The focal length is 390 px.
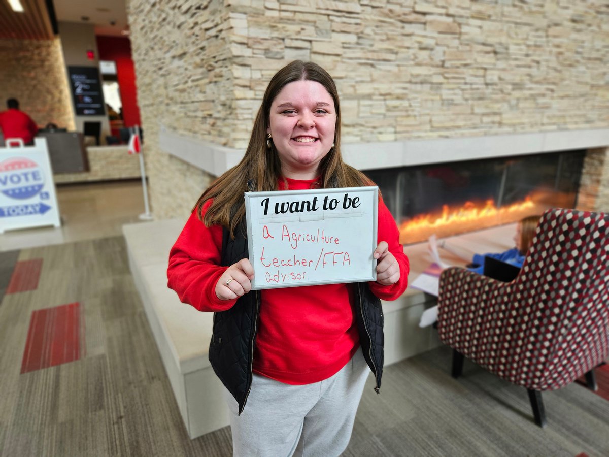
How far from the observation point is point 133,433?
5.76ft

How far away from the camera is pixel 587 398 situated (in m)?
1.95

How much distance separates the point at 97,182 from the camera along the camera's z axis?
8.11 meters

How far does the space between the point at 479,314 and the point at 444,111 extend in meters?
1.58

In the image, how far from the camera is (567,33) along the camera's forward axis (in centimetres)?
317

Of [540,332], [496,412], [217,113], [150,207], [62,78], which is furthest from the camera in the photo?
[62,78]

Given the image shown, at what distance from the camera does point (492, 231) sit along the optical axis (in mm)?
3564

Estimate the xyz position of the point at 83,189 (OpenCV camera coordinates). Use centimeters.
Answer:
(-422, -75, 750)

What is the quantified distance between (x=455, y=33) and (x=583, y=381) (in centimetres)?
223

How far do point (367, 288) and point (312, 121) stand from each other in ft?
1.50

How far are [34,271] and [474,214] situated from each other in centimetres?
398

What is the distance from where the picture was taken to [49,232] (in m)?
4.70

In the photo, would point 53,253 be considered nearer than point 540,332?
No

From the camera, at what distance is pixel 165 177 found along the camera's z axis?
4105 millimetres

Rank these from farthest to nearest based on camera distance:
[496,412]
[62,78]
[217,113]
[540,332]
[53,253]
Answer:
[62,78], [53,253], [217,113], [496,412], [540,332]

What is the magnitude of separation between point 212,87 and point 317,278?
1.82 meters

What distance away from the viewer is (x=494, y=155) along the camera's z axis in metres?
3.08

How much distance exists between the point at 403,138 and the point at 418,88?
34 centimetres

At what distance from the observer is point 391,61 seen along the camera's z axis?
245 cm

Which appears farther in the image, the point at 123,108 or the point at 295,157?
the point at 123,108

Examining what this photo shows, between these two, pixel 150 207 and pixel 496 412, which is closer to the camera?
pixel 496 412

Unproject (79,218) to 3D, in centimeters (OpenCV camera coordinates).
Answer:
(-305, -13, 534)

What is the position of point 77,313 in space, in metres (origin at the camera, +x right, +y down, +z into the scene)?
(-1.60, 0.60, 2.77)
